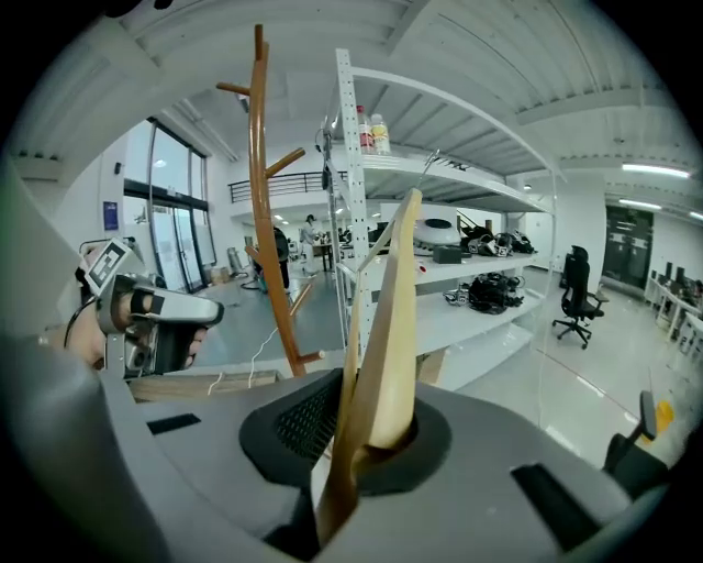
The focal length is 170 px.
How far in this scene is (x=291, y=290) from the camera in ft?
9.957

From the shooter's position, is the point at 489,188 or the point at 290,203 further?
the point at 290,203

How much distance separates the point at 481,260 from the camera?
0.803 m

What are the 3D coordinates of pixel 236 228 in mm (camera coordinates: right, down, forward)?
(-3519, -1768, 4277)

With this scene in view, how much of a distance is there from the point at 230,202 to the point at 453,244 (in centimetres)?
570.6

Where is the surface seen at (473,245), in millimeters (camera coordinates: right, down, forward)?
(846, -282, 984)

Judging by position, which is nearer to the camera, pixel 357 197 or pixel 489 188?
pixel 357 197

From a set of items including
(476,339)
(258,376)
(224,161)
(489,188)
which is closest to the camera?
(489,188)

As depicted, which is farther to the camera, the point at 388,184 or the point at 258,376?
the point at 258,376

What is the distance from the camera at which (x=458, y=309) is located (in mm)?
1079

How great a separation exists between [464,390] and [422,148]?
194.3cm

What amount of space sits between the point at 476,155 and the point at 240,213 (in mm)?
5575

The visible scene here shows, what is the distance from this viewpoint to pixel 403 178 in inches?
24.86

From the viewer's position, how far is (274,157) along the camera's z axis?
12.472 feet

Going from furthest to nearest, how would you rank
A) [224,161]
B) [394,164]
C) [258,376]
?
[224,161], [258,376], [394,164]

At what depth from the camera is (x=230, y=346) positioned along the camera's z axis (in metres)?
1.407

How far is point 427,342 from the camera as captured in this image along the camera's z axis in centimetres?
80.2

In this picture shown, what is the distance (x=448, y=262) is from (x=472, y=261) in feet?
0.605

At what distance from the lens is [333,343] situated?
1525 millimetres

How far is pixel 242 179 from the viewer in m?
3.885

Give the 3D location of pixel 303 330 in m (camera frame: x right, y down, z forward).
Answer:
(-0.536, 0.486, 1.746)

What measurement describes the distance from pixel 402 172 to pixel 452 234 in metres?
0.597

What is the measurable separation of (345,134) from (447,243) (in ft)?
2.624
